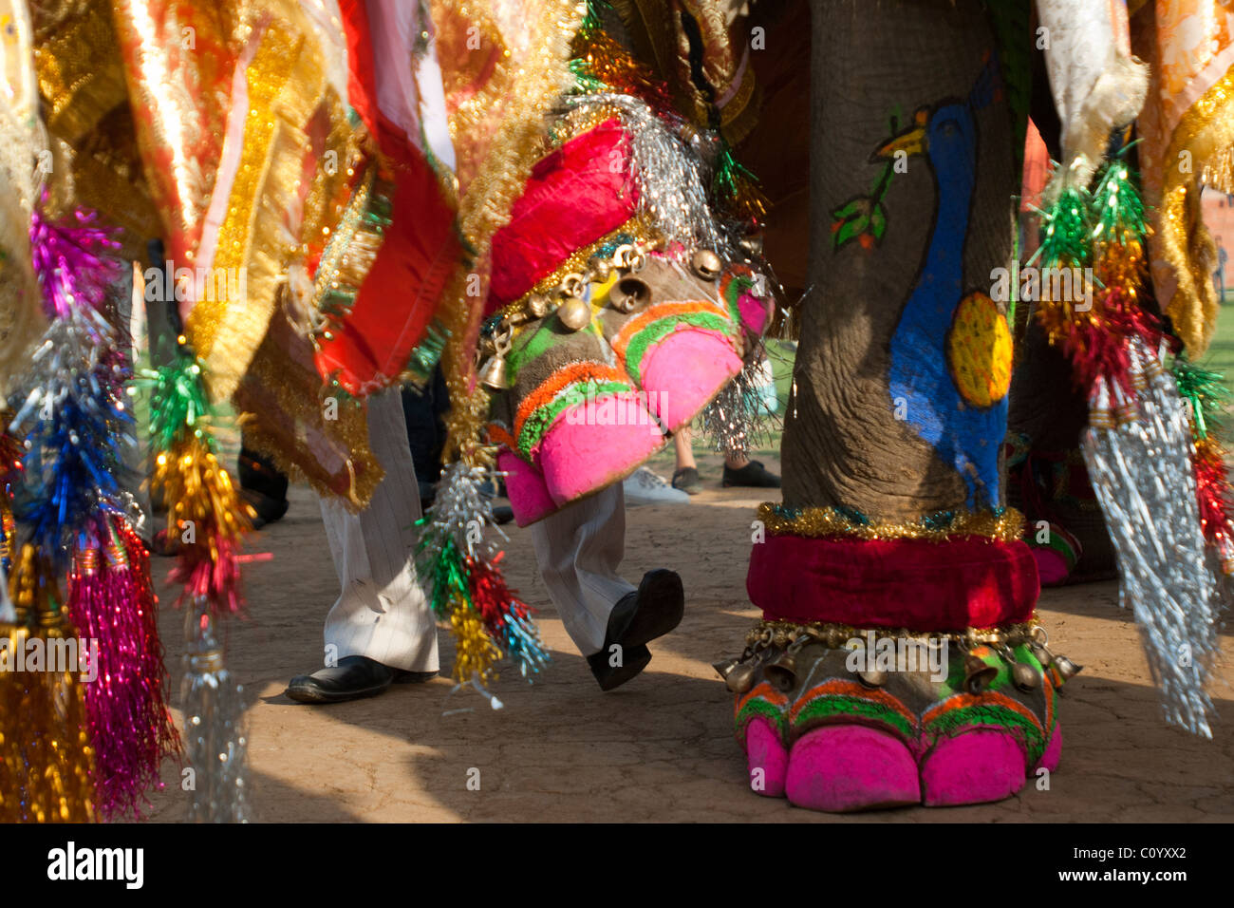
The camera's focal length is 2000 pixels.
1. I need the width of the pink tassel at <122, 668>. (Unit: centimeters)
Maybe 7.6 centimeters.
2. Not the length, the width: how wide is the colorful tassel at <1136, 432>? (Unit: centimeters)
The colorful tassel at <1136, 432>: about 11.8 centimeters.
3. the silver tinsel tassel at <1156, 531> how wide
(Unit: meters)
That'd be about 0.097 meters.
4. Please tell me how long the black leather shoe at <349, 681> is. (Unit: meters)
close to 0.239 meters
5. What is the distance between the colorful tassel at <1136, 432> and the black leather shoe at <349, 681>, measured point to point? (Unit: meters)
approx 1.433 meters
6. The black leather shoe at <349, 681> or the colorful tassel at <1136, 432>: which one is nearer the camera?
the colorful tassel
